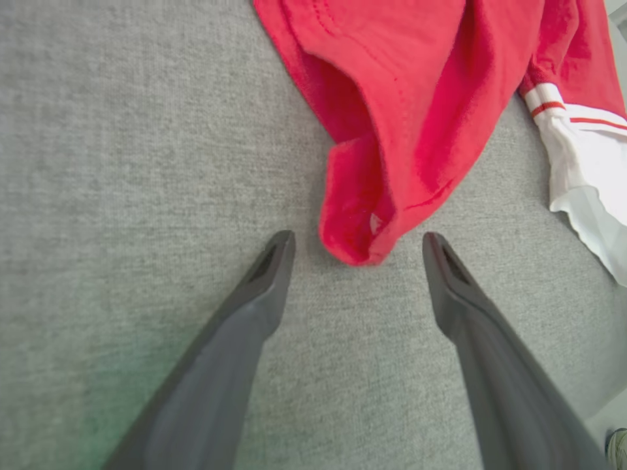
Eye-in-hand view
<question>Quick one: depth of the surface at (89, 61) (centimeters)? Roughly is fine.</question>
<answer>9cm</answer>
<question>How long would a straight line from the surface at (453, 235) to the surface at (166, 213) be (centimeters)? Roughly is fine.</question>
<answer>10cm</answer>
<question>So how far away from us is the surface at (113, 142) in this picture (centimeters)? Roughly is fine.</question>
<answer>9cm</answer>
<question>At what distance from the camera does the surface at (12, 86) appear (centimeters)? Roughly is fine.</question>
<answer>8cm</answer>
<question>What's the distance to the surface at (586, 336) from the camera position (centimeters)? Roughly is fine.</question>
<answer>16cm</answer>
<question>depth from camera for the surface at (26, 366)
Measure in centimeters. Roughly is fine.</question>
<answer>7cm</answer>
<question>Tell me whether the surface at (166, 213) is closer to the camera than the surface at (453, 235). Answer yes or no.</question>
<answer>Yes</answer>
